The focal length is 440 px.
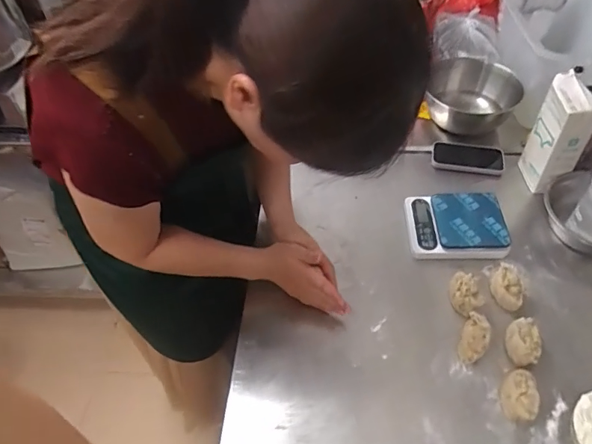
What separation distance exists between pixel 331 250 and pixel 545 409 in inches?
16.43

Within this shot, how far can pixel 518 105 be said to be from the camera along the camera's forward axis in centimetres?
90.9

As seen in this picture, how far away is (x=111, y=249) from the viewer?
2.097 feet

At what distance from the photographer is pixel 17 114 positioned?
102.6 centimetres

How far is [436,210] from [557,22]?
0.690 m

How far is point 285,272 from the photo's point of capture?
0.688m

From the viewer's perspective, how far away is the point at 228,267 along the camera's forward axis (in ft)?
2.287

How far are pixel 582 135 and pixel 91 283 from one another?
1.499m

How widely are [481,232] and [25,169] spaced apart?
4.177 feet

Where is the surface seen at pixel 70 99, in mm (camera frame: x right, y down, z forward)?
(-219, -119, 439)

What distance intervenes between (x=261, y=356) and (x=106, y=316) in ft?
3.915

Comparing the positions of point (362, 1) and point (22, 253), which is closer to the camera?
point (362, 1)

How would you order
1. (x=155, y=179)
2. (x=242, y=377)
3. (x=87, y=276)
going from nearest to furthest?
(x=155, y=179) → (x=242, y=377) → (x=87, y=276)

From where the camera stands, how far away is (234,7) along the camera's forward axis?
40.1 centimetres

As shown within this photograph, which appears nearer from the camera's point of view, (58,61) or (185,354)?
(58,61)

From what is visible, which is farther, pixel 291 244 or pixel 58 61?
pixel 291 244

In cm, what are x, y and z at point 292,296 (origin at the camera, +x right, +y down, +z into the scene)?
(-0.5, 12.3, 71.4)

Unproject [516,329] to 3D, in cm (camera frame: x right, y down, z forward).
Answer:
(33.3, 16.2, 63.7)

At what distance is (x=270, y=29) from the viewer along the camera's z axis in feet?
1.179

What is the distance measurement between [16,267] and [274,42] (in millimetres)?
1611

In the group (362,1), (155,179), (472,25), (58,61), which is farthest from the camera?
(472,25)

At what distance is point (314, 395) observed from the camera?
0.631 meters

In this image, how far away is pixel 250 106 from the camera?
16.60 inches
